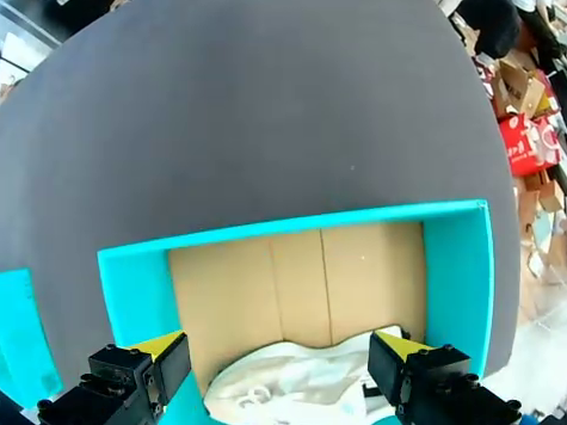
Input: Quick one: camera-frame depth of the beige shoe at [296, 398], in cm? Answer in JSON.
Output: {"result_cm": 21.0}
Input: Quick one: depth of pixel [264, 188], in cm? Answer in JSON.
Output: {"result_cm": 33.2}
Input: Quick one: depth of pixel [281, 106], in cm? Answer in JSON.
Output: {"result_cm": 34.1}
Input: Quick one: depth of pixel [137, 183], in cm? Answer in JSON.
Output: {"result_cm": 34.0}
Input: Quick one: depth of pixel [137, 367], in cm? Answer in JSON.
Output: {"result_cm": 5.8}
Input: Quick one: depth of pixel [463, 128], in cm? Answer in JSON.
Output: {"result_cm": 33.0}
